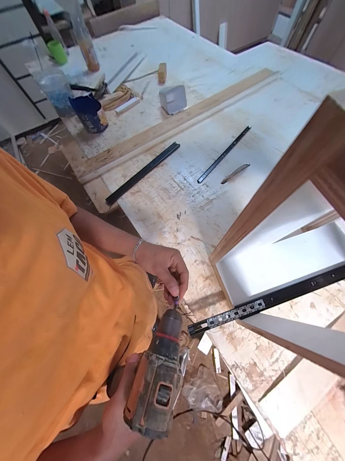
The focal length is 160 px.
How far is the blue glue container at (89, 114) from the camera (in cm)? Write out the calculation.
Endpoints: (80, 96), (102, 132)
Physical span ≈ 21.7 cm
Span in the image = √((102 − 80)² + (132 − 96)²) = 42 px
Distance = focal length × physical span / span in the image = 160 × 21.7 / 42 = 82.7 cm
